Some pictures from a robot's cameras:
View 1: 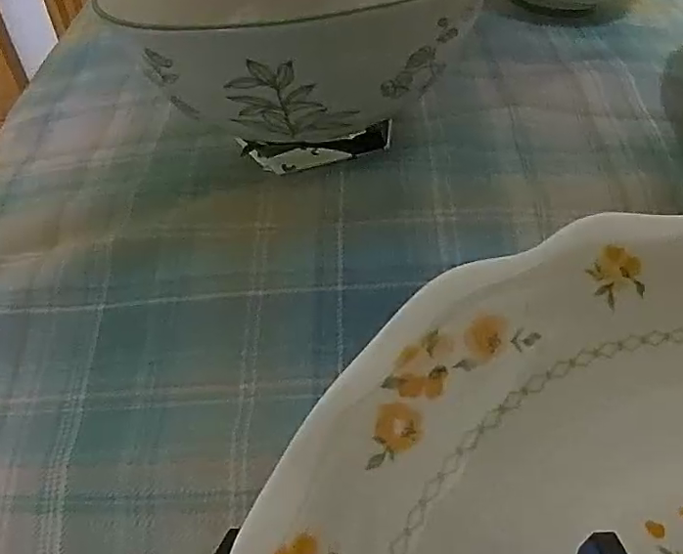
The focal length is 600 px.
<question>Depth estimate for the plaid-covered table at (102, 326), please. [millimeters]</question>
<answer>167 millimetres</answer>
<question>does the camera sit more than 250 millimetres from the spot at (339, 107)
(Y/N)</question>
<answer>N</answer>
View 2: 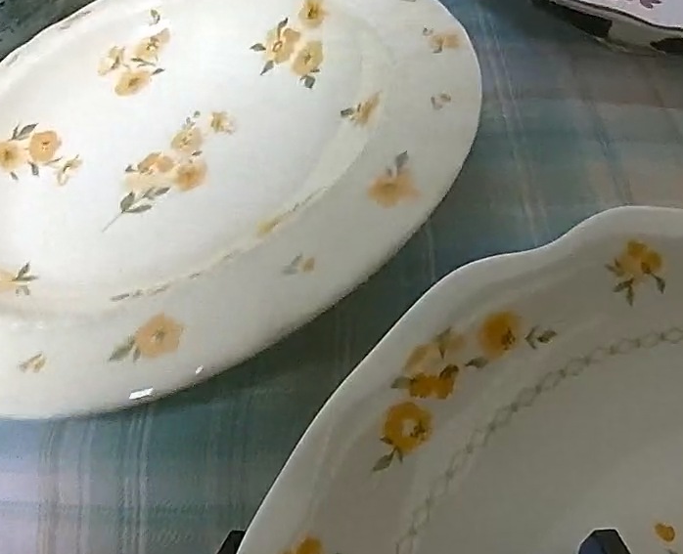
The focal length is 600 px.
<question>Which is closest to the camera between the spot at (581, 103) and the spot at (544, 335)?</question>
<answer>The spot at (544, 335)</answer>
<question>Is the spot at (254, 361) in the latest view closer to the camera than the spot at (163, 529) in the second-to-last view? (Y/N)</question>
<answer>N</answer>
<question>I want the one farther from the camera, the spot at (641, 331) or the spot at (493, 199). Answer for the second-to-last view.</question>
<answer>The spot at (493, 199)</answer>
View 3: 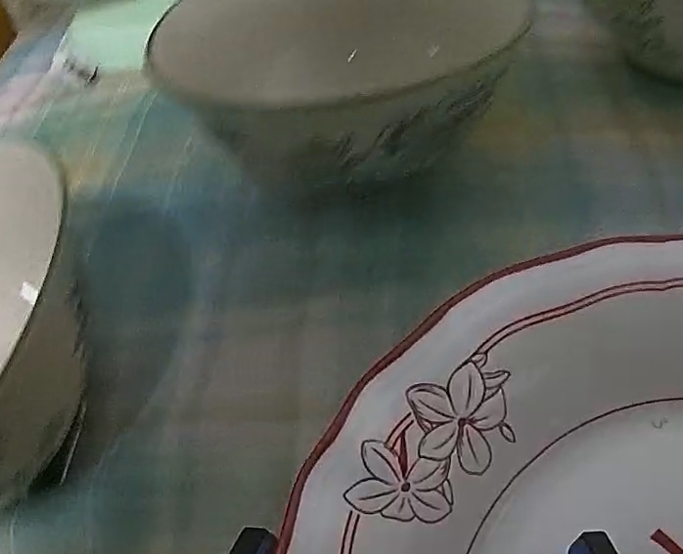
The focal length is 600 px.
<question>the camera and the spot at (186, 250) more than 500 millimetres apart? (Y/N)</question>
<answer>N</answer>
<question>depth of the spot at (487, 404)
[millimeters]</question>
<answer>125 millimetres</answer>
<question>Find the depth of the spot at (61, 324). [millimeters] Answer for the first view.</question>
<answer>169 millimetres</answer>
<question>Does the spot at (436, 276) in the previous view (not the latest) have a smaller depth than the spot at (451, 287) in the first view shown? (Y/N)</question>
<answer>N</answer>
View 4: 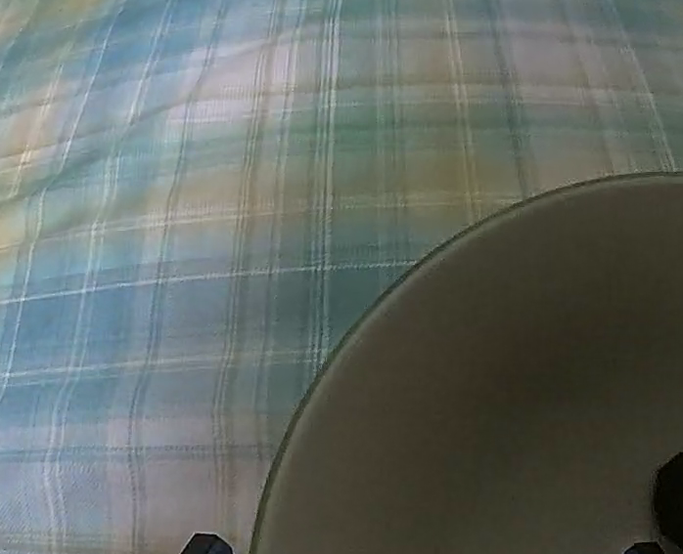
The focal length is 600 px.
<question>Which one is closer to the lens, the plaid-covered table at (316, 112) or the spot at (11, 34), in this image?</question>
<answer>The plaid-covered table at (316, 112)</answer>
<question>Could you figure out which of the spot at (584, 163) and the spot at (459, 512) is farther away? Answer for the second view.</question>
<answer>The spot at (584, 163)</answer>
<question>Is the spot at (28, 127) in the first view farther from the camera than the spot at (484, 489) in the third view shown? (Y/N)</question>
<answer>Y</answer>
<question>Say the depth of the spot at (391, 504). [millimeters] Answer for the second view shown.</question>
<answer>105 millimetres</answer>
